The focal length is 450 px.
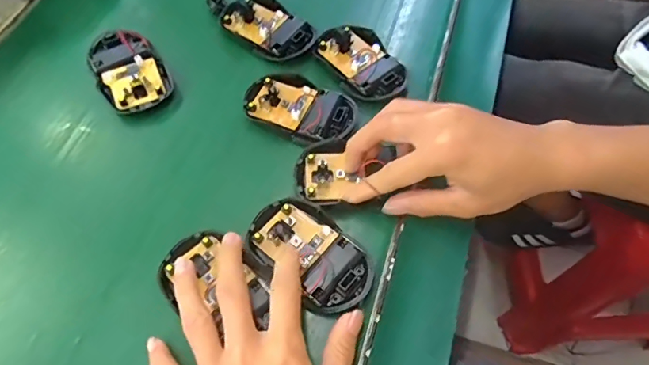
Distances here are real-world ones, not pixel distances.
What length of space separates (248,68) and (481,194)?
239 millimetres

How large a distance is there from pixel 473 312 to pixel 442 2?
813 millimetres

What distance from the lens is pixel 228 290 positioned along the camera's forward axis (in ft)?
0.902

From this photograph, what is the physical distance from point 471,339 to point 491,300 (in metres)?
0.105

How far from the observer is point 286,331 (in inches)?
10.27

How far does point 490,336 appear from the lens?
1027 mm

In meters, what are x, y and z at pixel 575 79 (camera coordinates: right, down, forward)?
(0.327, -0.134, 0.568)

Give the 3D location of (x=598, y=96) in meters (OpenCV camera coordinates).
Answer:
(0.348, -0.109, 0.552)

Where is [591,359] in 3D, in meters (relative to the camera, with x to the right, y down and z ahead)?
(0.616, 0.410, 0.990)

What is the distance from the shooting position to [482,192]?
0.293m

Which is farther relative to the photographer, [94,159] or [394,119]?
[94,159]

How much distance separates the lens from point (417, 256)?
0.332 metres

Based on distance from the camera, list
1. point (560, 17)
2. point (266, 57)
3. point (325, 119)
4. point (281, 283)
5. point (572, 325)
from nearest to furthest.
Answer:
point (281, 283) → point (325, 119) → point (266, 57) → point (560, 17) → point (572, 325)

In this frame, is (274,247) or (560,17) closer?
(274,247)

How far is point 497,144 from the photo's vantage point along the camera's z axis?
0.934ft

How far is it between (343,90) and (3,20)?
343mm

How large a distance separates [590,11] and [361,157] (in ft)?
1.964

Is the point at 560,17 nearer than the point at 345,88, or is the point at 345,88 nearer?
the point at 345,88

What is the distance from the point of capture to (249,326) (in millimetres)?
266

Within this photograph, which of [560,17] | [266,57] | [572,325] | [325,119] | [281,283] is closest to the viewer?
[281,283]

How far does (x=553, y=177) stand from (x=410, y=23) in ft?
0.769

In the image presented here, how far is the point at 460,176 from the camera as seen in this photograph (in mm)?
289

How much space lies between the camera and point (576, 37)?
0.687 meters
